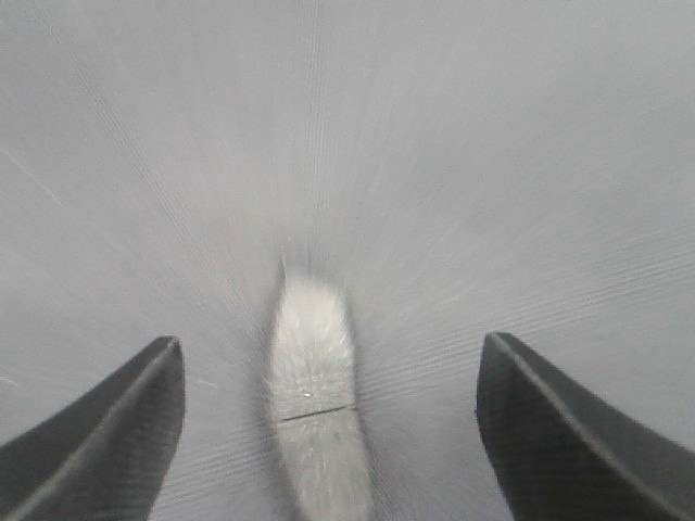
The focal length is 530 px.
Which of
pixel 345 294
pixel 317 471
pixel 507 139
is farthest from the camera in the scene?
pixel 507 139

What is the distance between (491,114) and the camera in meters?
0.28

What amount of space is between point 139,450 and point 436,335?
18.1 centimetres

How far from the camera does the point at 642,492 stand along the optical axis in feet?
0.22

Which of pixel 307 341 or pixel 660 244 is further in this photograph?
pixel 660 244

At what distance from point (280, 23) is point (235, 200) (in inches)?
3.86

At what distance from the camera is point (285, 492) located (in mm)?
236

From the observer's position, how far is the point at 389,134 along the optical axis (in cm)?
27.2

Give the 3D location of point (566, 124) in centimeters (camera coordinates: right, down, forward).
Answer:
(12.1, -5.9, 28.0)

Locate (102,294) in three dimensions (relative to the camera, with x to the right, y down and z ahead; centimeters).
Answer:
(-10.6, 2.6, 24.6)

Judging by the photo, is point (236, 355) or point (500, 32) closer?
point (236, 355)

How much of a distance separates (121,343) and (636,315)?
9.63 inches

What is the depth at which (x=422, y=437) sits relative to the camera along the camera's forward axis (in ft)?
0.80

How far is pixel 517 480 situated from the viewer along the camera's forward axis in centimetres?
10.0

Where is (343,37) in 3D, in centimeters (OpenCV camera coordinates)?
(0.5, -10.5, 28.1)

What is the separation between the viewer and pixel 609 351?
25.8 cm

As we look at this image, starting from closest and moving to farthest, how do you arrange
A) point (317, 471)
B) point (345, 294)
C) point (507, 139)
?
1. point (317, 471)
2. point (345, 294)
3. point (507, 139)

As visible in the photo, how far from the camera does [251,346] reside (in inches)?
9.71

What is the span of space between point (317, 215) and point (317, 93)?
6.4cm

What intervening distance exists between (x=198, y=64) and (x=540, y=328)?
213 mm

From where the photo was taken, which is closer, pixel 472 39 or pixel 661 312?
pixel 661 312

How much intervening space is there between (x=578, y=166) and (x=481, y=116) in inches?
2.18

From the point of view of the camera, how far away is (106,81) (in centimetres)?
26.7
